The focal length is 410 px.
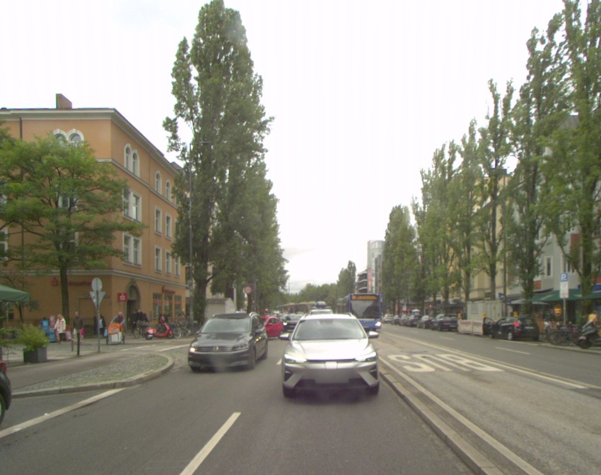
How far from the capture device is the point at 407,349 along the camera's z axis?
16.0m

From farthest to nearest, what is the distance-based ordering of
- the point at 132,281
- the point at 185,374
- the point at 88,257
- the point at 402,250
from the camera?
the point at 402,250 → the point at 132,281 → the point at 88,257 → the point at 185,374

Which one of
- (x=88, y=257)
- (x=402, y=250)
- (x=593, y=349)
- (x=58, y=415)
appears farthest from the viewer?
(x=402, y=250)

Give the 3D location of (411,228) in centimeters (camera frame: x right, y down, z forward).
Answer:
(2070, -150, 7793)

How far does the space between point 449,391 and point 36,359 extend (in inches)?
506

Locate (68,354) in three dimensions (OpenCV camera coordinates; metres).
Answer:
(-9.56, 4.86, 16.92)

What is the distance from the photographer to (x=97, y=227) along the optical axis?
1288 inches

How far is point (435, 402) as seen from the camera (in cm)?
663

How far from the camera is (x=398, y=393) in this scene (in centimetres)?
755

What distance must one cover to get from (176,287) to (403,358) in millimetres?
36532

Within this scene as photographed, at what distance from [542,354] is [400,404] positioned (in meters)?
11.9

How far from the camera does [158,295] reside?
4187cm

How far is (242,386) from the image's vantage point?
366 inches

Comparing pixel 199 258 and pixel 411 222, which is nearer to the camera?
pixel 199 258

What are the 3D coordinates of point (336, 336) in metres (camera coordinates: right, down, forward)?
(0.82, 2.25, 9.16)

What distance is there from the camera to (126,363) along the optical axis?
44.1ft

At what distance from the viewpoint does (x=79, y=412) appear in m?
7.18

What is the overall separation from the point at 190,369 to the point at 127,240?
26307 millimetres

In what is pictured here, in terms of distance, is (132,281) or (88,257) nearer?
(88,257)

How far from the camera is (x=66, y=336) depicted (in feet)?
94.6

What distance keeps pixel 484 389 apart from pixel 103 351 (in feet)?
55.1

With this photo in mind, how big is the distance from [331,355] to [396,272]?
7358cm

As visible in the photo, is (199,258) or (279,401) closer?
(279,401)
